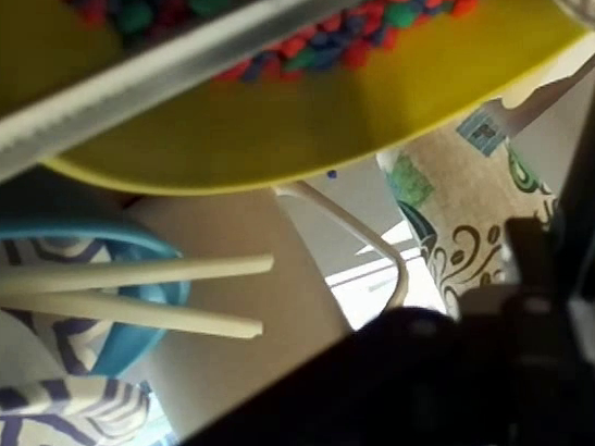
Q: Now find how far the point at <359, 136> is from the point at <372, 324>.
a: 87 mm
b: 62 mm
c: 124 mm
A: a
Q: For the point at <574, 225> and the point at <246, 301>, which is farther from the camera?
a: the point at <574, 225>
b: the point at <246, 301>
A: b
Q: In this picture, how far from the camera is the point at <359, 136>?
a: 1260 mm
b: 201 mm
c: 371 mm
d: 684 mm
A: b
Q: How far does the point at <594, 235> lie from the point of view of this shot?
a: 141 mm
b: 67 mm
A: a
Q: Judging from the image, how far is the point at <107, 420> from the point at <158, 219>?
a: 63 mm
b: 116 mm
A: b
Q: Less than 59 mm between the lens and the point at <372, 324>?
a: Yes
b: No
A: b
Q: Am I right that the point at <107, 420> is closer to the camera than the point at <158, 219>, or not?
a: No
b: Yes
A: b
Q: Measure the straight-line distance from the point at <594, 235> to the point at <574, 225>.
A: 4 mm
